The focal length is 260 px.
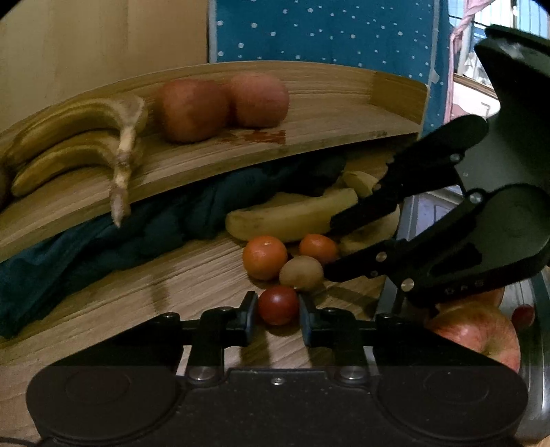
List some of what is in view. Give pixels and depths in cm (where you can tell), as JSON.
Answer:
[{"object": "metal tray", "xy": [536, 377]}, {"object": "raised wooden shelf", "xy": [326, 137], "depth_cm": 24.6}, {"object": "dark teal cloth", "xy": [137, 227], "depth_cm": 17.5}, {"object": "small red tomato", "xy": [278, 304], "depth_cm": 14.6}, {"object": "kiwi", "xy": [301, 273], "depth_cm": 16.3}]

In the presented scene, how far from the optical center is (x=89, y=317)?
147mm

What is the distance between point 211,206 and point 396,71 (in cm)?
42.5

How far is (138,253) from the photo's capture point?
18.3 centimetres

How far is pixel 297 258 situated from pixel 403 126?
28.6 centimetres

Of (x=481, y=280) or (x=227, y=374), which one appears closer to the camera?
(x=227, y=374)

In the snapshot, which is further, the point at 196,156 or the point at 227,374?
the point at 196,156

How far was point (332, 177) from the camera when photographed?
279mm

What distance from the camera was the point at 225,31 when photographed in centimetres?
22.4

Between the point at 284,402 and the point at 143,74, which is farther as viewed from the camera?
the point at 143,74

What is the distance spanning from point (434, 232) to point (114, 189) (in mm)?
181

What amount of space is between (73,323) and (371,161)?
40.6cm

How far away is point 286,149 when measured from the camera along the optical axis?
0.721 ft

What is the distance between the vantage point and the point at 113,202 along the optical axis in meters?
0.13

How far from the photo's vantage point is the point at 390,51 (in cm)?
33.7

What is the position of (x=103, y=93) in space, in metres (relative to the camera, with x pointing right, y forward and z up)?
(-0.156, 0.166, 0.129)

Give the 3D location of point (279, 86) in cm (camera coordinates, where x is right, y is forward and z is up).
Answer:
(0.3, 22.4, 14.8)

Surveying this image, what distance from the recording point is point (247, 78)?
0.21 metres
